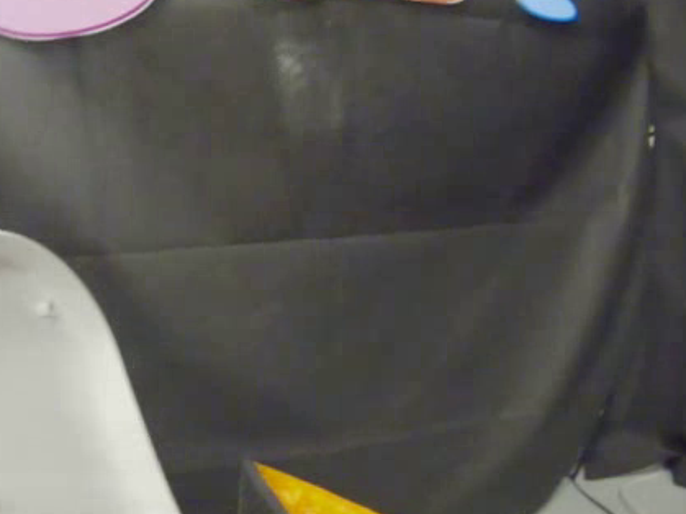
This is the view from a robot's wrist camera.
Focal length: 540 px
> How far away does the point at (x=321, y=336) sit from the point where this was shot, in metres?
0.769 metres.
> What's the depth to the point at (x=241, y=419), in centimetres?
73.9 centimetres.
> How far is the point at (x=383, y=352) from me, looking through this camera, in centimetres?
81.9 centimetres.
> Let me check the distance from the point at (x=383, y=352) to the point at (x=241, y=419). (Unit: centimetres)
24.4 centimetres.
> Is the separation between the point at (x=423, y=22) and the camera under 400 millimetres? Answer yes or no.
No.
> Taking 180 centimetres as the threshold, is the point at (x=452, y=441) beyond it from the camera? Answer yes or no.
No.
